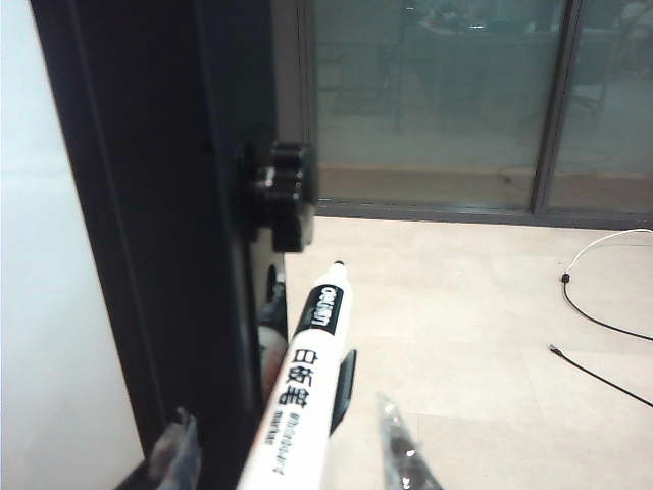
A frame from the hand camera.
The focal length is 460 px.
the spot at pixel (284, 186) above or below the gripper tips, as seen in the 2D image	Above.
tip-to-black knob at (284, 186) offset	Left: 0 cm, up: 4 cm, forward: 2 cm.
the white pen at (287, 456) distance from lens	9 cm.
